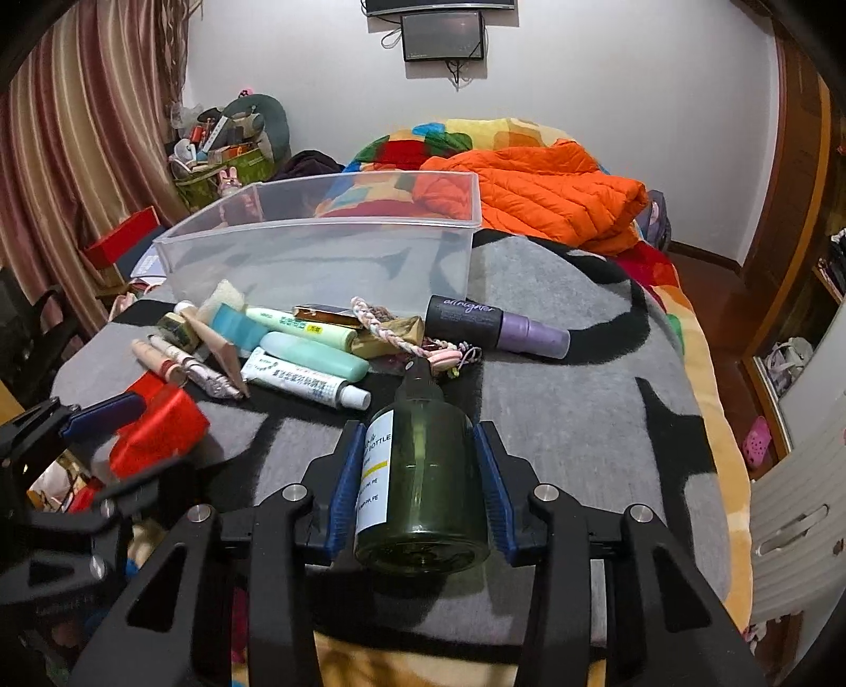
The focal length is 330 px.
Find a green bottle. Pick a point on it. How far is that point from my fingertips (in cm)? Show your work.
Where the fingertips would meet: at (418, 440), depth ~ 12.9 cm
Green bottle: at (421, 518), depth ~ 7.7 cm
Forward = object depth - fingertip depth = 7.7 - 12.9 = -5.2 cm
Right of the fingertips ~ 0.0 cm
Down from the fingertips ~ 0.7 cm
Total distance = sqrt(forward**2 + right**2 + down**2) = sqrt((-5.2)**2 + 0.0**2 + 0.7**2) = 5.2 cm
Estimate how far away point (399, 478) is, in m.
0.09
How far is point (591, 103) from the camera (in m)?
1.12
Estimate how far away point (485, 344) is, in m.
0.19
